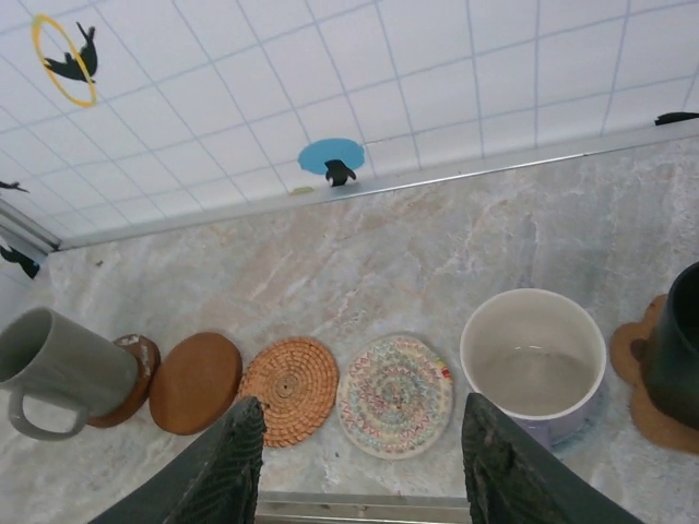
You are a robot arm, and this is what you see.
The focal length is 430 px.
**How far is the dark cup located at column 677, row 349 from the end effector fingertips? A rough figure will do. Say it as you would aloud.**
Twenty-four centimetres.

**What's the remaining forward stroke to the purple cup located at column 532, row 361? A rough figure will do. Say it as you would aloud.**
Twenty-one centimetres.

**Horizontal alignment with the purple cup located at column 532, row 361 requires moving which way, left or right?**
Right.

